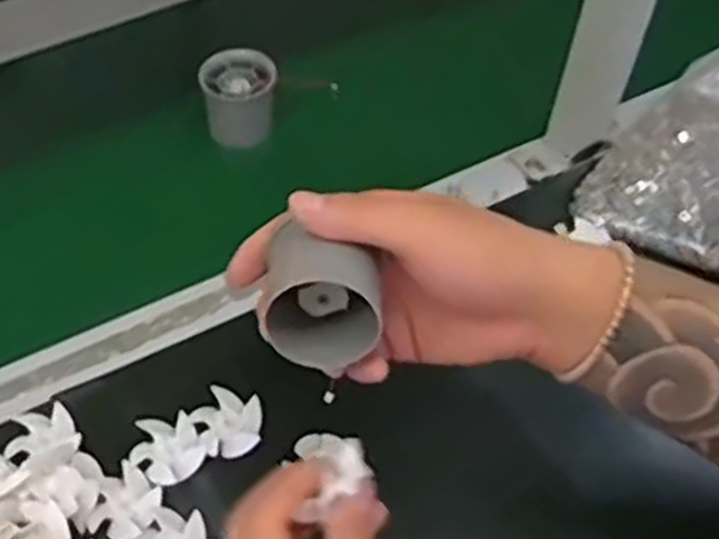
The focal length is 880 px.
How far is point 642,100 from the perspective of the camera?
680mm

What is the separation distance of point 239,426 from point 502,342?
0.17 meters

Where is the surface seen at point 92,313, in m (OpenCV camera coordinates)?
(-0.229, 0.038, 0.727)

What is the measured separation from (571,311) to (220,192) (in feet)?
1.42

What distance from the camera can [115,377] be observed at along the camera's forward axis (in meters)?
0.51

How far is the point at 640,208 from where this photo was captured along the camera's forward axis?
2.058 feet

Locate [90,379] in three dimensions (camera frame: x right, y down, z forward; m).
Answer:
(-0.168, 0.069, 0.527)

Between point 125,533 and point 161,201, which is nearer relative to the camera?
point 125,533

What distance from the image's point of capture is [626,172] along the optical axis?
2.102 ft

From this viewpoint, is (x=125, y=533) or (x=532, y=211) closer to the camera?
(x=125, y=533)

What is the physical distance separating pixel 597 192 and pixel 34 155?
44.9 centimetres

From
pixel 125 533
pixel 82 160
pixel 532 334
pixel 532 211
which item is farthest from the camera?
pixel 82 160

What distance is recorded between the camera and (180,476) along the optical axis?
48.6cm

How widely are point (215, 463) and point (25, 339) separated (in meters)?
0.28

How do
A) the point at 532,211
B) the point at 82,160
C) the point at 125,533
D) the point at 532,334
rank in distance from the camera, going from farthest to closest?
1. the point at 82,160
2. the point at 532,211
3. the point at 125,533
4. the point at 532,334

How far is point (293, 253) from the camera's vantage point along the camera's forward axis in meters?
0.39

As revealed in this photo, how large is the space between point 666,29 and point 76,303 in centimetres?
62.4

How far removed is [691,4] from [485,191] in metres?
0.40

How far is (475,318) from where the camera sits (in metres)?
0.41

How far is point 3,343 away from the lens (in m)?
0.69

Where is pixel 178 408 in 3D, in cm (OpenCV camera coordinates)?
(-10.8, 8.3, 51.0)

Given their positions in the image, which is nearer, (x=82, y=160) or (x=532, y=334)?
(x=532, y=334)

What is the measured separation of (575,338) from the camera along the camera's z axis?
1.329 feet
